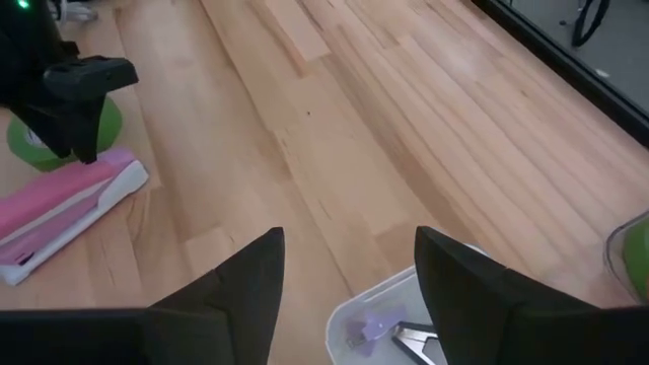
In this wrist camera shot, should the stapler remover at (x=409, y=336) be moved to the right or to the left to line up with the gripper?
left

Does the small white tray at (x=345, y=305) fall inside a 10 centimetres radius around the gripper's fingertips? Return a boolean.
false

